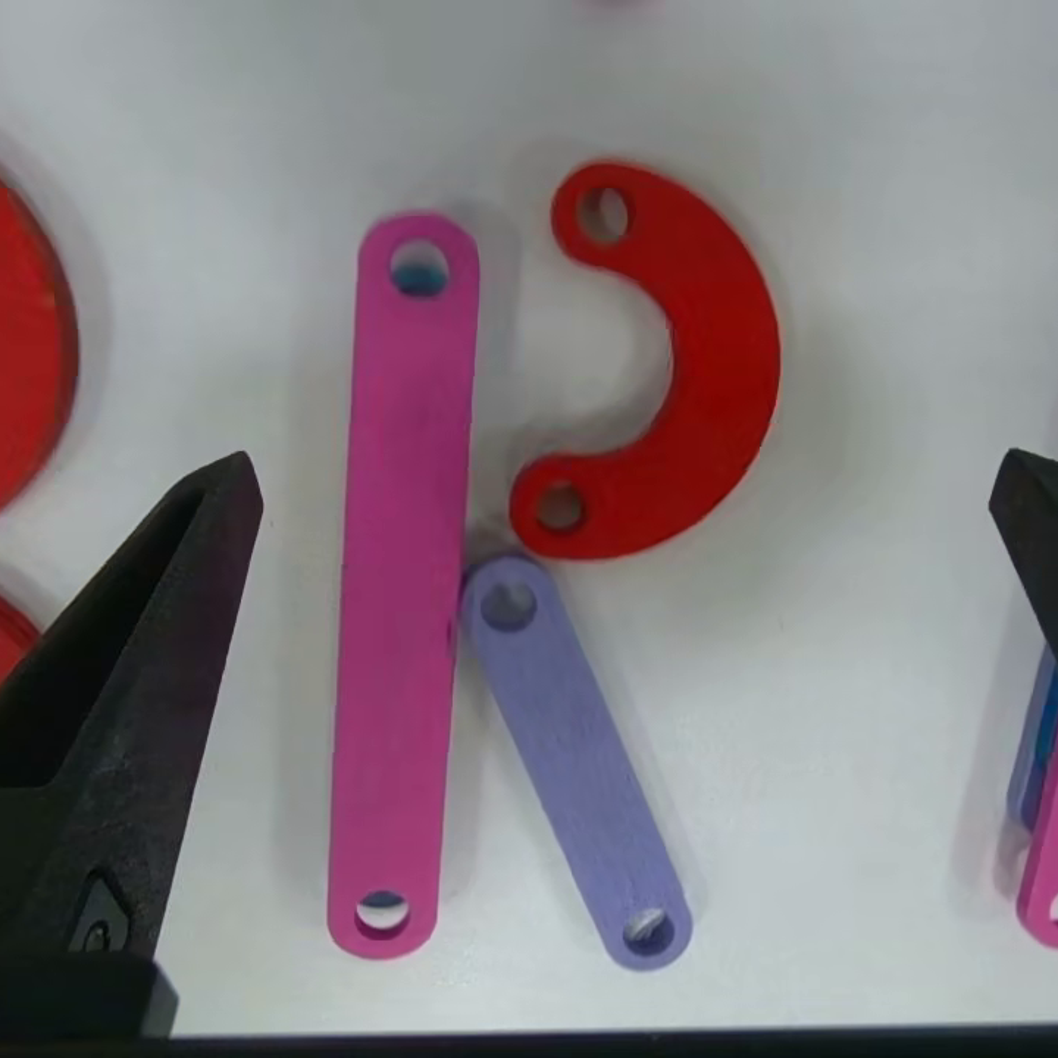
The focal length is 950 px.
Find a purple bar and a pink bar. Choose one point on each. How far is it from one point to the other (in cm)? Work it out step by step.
Purple bar: pixel (579, 766), depth ≈ 17.4 cm
Pink bar: pixel (403, 588), depth ≈ 15.9 cm
Difference in the image plane ≈ 4.5 cm
Depth difference = 17.4 - 15.9 = 1.5 cm
Distance = sqrt(difference in the image plane^2 + depth difference^2) = sqrt(4.5^2 + 1.5^2) = 4.7 cm
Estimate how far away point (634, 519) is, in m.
0.168
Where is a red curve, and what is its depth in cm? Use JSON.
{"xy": [682, 369], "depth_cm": 16.5}
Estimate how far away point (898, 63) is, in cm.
16.8
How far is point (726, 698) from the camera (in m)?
0.183
